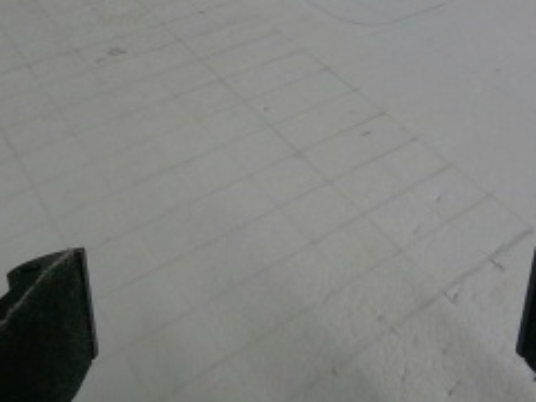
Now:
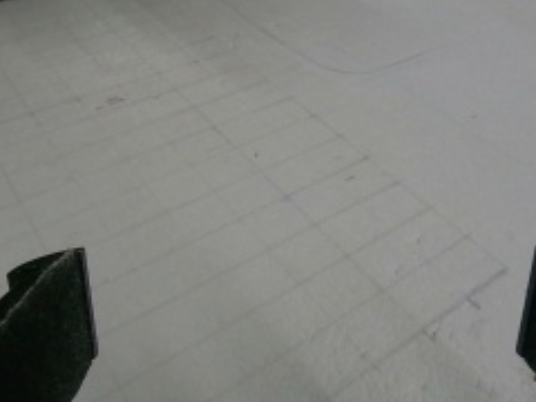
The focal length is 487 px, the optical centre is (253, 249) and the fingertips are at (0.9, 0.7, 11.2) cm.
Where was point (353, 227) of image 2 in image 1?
[370, 185]
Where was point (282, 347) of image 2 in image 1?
[294, 308]
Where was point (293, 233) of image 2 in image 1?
[306, 190]
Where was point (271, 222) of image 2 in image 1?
[282, 178]
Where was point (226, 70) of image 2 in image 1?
[234, 21]
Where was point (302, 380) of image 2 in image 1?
[316, 343]
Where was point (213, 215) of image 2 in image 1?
[220, 171]
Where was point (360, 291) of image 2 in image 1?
[377, 251]
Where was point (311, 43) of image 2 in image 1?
out of view
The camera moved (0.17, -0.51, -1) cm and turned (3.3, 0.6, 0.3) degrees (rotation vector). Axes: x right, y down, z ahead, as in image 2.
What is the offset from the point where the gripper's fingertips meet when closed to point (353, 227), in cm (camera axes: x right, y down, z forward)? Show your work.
Match in image 1: (370, 185)
Lens distortion: small
Corrected for the turn = (370, 185) rotated by (-3.3, -0.6, -0.3) degrees = (364, 213)
Disparity in y = 213 - 227 = -14 px
Pixels from centre = 213 - 249 = -36 px
Depth = (focal length · move down - pixels from centre · move ahead) / disparity = (487 · (-0.51) - (-36) · (-1)) / (-14) = (-248.37 - 36) / (-14) = -284.37 / (-14) = 20.3 cm
Right of the camera = (x - centre x) · depth / focal length = (353 - 253) · 20.3 / 487 = 4.2 cm
Down from the camera = (y - centre y) · depth / focal length = (227 - 249) · 20.3 / 487 = -0.9 cm
Offset = (right, down, depth) - fingertips = (4.2, -0.9, 20.3) - (0.9, 0.7, 11.2) = (3.3, -1.6, 9.1) cm
Between the fingers? no
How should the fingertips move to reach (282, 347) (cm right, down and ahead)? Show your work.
Match in image 1: (294, 308)
Lens distortion: small, but the shift is too small to rely on once the turn is undone
Depth ≈ 16.2 cm
Right of the camera = (x - centre x) · depth / focal length = (282 - 253) · 16.2 / 487 = 1.0 cm
Down from the camera = (y - centre y) · depth / focal length = (347 - 249) · 16.2 / 487 = 3.3 cm
Offset = (right, down, depth) - fingertips = (1.0, 3.3, 16.2) - (0.9, 0.7, 11.2) = (0.1, 2.6, 5.0) cm
Between the fingers? no
